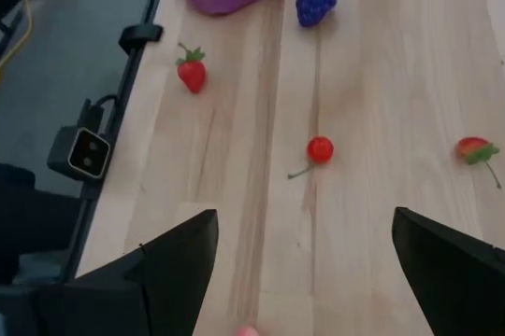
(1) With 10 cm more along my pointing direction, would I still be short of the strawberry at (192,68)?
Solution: yep
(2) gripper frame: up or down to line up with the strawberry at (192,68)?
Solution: up
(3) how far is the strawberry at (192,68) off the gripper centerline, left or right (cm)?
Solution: left by 10.5
